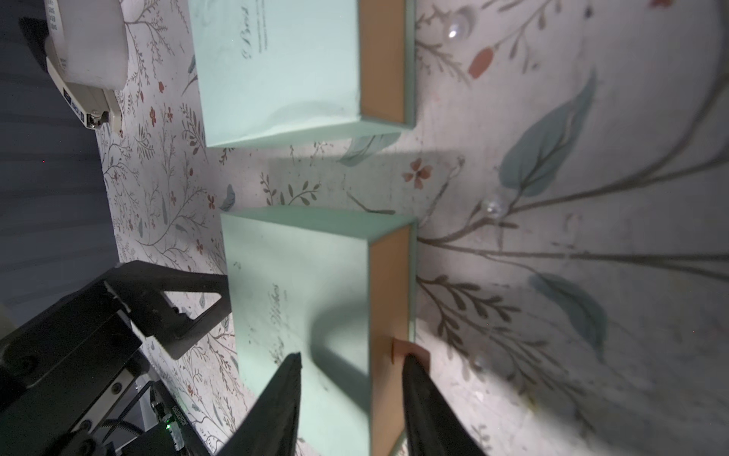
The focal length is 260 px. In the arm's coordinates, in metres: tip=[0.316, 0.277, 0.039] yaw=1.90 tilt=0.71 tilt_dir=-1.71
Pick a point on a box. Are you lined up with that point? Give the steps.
Box: pixel (322, 266)
Going straight down, the gripper lands at: (355, 369)
Error right in the picture ~ -0.008 m
Error up in the picture ~ 0.038 m
Picture right, in the arm's axes = (cos(yaw), sin(yaw)) = (cos(1.90), sin(1.90)) = (-0.323, 0.946)
Picture up, in the arm's axes = (-sin(yaw), cos(yaw)) = (-0.946, -0.323)
Move = error right * picture right + error up * picture up = -0.008 * (-0.323, 0.946) + 0.038 * (-0.946, -0.323) = (-0.033, -0.020) m
New position = tip + move = (0.316, 0.277) + (-0.033, -0.020) = (0.283, 0.257) m
Distance to move = sqrt((-0.033)**2 + (-0.020)**2) = 0.039 m
Lined up (within 0.02 m)? 0.039 >= 0.02, so no
